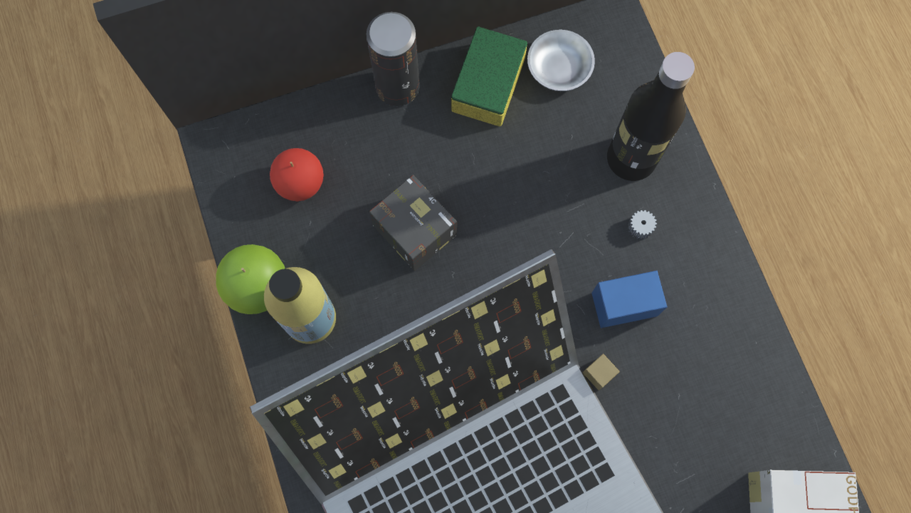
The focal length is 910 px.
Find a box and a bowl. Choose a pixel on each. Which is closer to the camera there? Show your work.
Box: pixel (413, 222), depth ≈ 100.7 cm
Bowl: pixel (561, 60), depth ≈ 111.5 cm
Compare the depths: 100.7 < 111.5
Closer to the camera: box
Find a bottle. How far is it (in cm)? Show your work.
Pixel: (299, 305)
Edge pixels: (280, 324), (321, 285)
Size in pixels = √((321 − 280)² + (324 − 285)²) = 57 px
Actual size ≈ 5.6 cm
Depth = focal length × actual size / size in pixels = 910 × 5.6 / 57 = 89.4 cm
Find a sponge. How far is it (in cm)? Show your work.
Pixel: (488, 76)
Edge pixels: (474, 117), (503, 34)
Size in pixels = √((503 − 474)² + (117 − 34)²) = 88 px
Actual size ≈ 10.5 cm
Depth = focal length × actual size / size in pixels = 910 × 10.5 / 88 = 108.6 cm
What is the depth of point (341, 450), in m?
0.920
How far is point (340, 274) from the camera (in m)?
1.046
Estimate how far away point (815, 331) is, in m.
1.652
